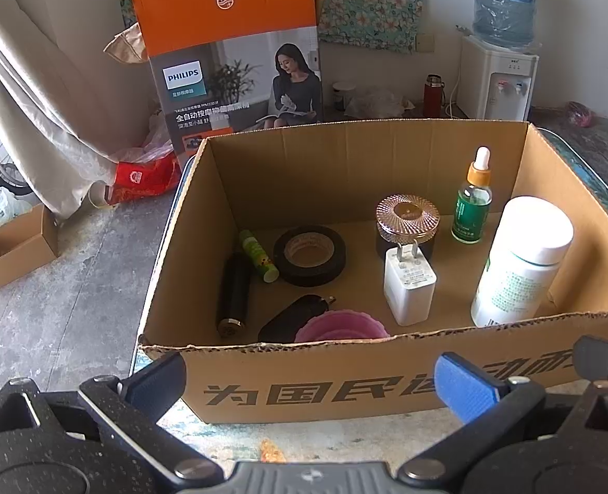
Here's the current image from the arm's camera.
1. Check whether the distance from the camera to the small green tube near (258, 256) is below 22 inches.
Yep
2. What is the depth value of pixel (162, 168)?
49.8 inches.
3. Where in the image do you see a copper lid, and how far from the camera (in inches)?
(408, 222), 13.3 inches
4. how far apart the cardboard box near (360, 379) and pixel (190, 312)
I'd say 5.0 inches.
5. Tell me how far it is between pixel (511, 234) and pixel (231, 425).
They're about 9.5 inches apart.
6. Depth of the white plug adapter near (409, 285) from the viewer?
I'd estimate 11.1 inches.
